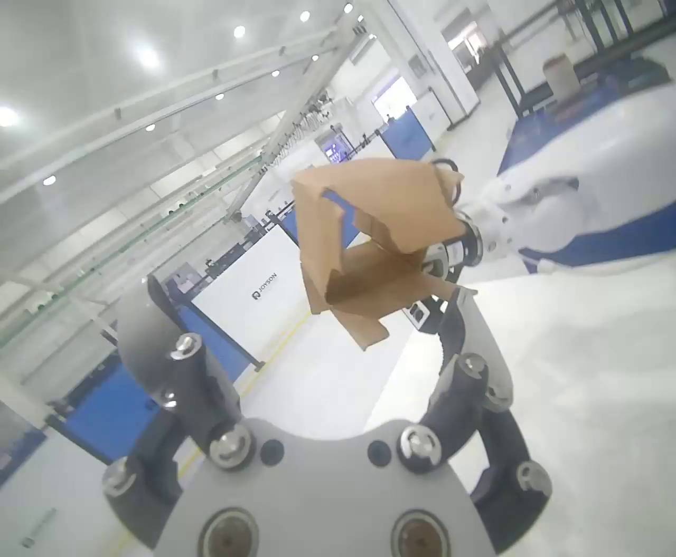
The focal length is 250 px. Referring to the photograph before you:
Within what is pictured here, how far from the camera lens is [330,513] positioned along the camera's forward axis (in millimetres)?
47

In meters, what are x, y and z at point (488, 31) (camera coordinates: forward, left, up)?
(4.784, -3.337, 5.167)

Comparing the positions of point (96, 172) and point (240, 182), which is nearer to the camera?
point (96, 172)

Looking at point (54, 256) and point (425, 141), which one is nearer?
point (54, 256)

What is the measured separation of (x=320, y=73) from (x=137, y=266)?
5.819m

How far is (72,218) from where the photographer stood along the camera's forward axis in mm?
3792

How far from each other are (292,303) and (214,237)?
3.472 meters

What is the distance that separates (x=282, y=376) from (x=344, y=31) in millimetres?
6886

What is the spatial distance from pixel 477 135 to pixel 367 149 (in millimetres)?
1905

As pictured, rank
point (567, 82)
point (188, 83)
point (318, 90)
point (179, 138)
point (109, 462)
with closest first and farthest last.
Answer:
1. point (567, 82)
2. point (109, 462)
3. point (188, 83)
4. point (179, 138)
5. point (318, 90)

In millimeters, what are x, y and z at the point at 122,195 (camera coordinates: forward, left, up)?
(4188, 3563, 1424)

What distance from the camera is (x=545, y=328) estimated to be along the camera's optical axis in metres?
0.436

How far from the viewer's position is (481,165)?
3.129m

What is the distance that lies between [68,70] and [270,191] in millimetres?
3992

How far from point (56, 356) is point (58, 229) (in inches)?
79.56

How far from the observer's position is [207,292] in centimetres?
282.1

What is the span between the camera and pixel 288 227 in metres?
3.395

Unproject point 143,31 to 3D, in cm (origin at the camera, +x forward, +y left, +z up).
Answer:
(272.1, 222.6, 297.7)

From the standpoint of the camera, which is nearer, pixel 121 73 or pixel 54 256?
pixel 121 73

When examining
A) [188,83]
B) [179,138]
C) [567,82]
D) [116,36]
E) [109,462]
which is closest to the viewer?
[567,82]

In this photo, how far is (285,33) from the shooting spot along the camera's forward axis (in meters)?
4.586

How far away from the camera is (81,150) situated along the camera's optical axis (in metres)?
3.404

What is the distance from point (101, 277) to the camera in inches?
173.68
